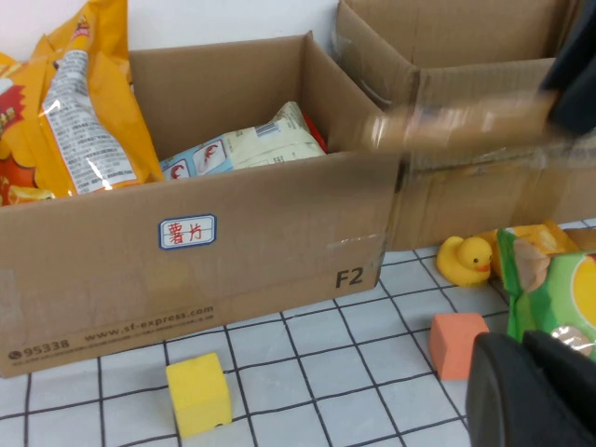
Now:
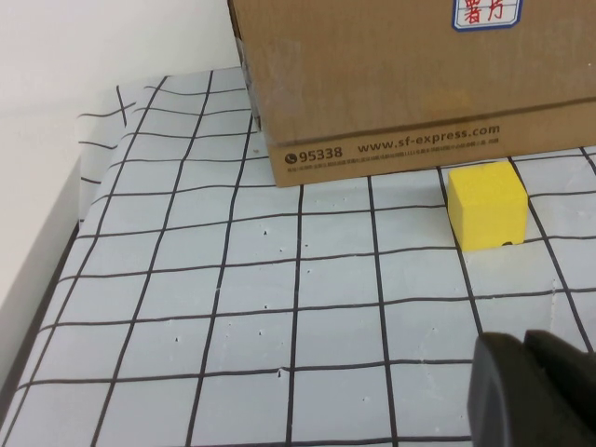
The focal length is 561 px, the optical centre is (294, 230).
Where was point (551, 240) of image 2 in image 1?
[253, 417]
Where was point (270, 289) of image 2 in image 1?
out of view
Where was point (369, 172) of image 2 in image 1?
[98, 354]
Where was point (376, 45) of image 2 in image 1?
[90, 265]
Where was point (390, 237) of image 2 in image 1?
[117, 432]
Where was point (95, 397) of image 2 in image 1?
out of view
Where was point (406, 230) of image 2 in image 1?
[133, 420]
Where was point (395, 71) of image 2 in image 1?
[111, 281]
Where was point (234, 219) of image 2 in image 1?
out of view
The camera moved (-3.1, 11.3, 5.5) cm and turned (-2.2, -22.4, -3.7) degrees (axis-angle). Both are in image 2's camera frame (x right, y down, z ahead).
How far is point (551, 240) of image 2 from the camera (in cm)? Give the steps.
Same point in image 1: (253, 417)
Lens distortion: small
Corrected for the turn = (253, 417) rotated by (2.2, 22.4, 3.7) degrees = (466, 405)
Shift in y = 405 − 240 = 165 px
Pixels from centre = 405 − 230 = 175 px
Depth = (focal length × move down − pixels from centre × move ahead) / shift = (561 × 11.3 − 175 × 5.5) / 165 = (6339.3 − 962.5) / 165 = 5376.8 / 165 = 32.6 cm
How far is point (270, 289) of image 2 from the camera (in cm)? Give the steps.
Same point in image 1: out of view, so can't triangulate
Estimated depth ≈ 33.5 cm
